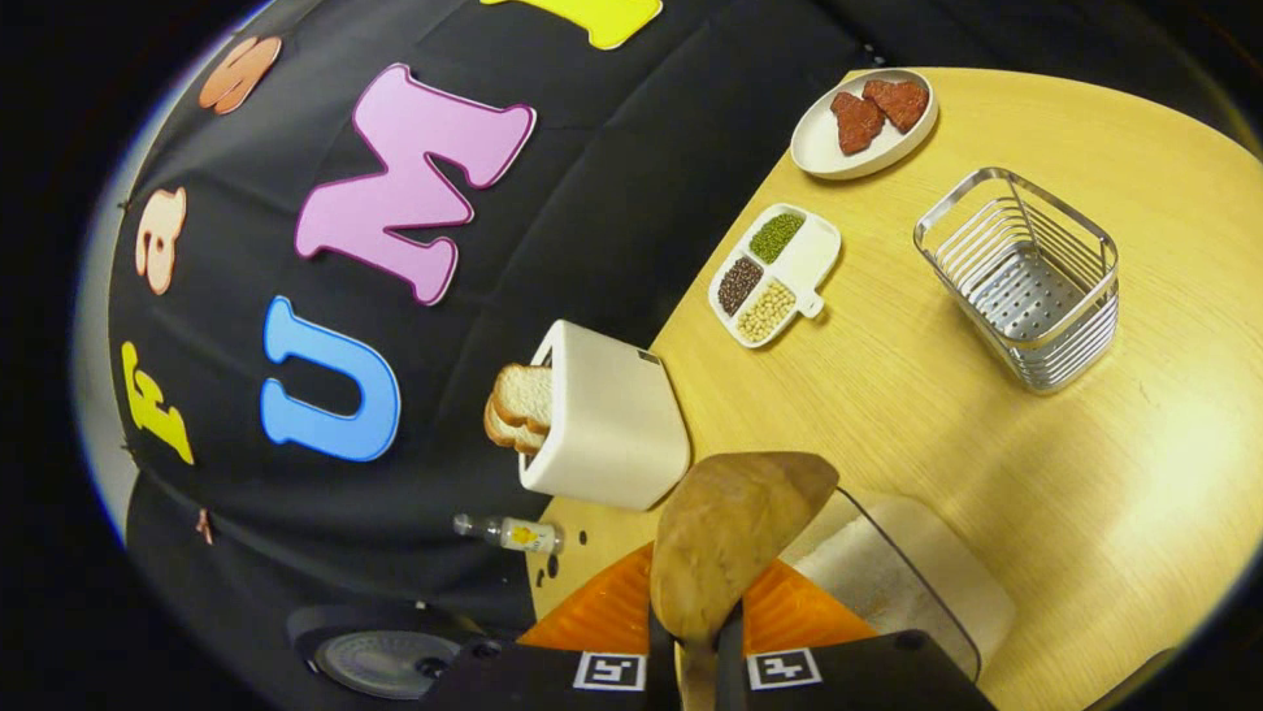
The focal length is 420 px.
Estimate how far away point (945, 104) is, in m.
0.300
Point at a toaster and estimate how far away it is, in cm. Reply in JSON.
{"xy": [604, 426], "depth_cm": 37.7}
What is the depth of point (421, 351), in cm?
55.3
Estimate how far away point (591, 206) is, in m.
0.565
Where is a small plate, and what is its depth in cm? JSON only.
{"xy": [823, 141], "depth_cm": 44.2}
